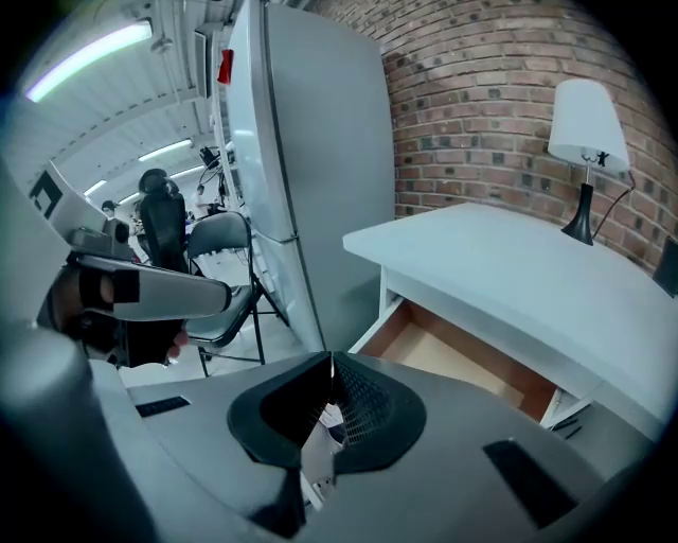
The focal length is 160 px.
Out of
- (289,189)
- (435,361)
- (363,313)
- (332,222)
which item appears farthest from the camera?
(363,313)

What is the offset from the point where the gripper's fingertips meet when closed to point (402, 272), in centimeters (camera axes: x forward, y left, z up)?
(3.2, -6.7, 5.3)

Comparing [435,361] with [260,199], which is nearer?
[435,361]

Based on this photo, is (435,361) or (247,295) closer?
(435,361)

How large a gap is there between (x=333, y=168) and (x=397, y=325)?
1.518 feet

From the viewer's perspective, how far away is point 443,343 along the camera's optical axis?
10.40 inches

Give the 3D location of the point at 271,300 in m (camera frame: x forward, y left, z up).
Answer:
(0.840, 0.354, -0.159)

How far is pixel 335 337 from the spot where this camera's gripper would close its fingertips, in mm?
689

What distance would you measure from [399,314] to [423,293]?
10.6 centimetres

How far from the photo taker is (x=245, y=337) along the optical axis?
3.256 ft

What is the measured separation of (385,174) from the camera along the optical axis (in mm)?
575

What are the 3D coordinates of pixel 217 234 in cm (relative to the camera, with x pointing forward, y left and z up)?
(70.2, 60.8, 19.0)

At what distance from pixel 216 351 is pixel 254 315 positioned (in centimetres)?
61.1

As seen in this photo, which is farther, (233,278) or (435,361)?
(233,278)

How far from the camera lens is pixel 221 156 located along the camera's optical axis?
62.0 cm

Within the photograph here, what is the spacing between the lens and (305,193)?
41.8 cm

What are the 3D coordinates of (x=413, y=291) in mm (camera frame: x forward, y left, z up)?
(200, -104, -26)

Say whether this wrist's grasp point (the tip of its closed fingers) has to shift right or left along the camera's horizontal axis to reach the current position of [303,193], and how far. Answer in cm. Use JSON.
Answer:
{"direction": "left", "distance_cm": 8.3}

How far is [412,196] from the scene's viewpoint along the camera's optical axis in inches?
25.64

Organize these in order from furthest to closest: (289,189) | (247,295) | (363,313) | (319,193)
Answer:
(363,313) > (247,295) > (319,193) > (289,189)

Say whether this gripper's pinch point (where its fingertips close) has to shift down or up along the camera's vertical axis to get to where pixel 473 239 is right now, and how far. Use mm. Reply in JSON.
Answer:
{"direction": "up", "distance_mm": 97}

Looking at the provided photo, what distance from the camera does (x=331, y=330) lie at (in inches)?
27.52

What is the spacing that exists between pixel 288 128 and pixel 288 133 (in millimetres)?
12

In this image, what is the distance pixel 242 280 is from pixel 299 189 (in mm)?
1630

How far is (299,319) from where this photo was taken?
0.676m

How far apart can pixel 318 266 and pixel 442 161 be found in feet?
2.062

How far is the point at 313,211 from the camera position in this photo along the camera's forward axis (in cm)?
45.2
